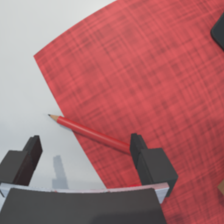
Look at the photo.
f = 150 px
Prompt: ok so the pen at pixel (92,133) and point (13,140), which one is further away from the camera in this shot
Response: point (13,140)

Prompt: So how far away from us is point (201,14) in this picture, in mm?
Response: 157 millimetres

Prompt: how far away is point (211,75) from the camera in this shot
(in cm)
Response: 16.5 centimetres

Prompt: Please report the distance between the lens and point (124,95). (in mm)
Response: 182 millimetres

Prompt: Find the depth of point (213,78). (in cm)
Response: 16.5 centimetres

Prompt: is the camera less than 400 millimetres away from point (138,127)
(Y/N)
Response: Y

